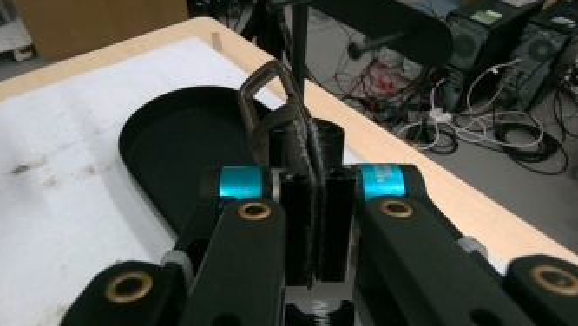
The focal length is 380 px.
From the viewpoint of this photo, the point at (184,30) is sixty-two centimetres away.
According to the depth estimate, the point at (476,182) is one hundred twenty-five centimetres from the camera.
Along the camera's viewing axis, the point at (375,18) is twenty-one centimetres out.
